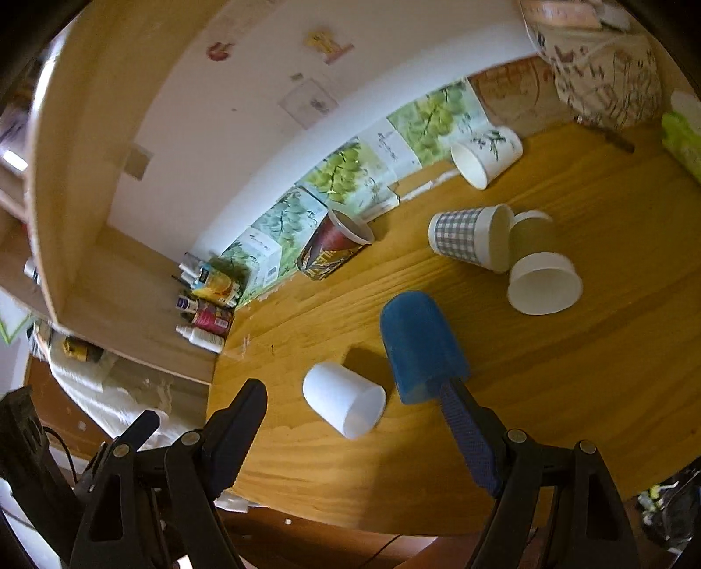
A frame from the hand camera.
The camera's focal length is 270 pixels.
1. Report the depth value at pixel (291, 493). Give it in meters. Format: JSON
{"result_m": 0.318}
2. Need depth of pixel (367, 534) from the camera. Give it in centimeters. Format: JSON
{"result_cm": 85.5}
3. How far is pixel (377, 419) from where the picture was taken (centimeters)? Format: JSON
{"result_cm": 28.9}
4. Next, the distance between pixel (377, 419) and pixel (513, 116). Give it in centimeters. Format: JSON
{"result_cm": 52.1}
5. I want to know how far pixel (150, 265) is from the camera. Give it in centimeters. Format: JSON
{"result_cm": 55.5}
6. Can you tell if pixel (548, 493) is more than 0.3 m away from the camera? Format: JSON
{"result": false}
